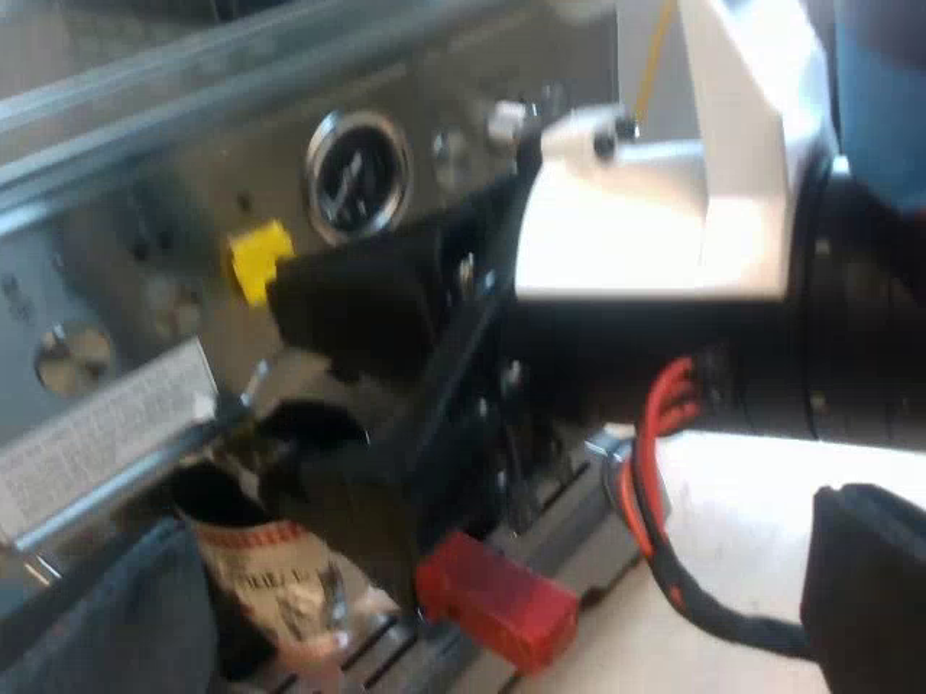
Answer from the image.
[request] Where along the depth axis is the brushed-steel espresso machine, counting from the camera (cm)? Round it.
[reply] 23 cm
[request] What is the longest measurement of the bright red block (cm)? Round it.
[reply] 5 cm
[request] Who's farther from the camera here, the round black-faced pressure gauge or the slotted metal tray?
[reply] the slotted metal tray
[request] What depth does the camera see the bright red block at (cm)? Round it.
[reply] 25 cm
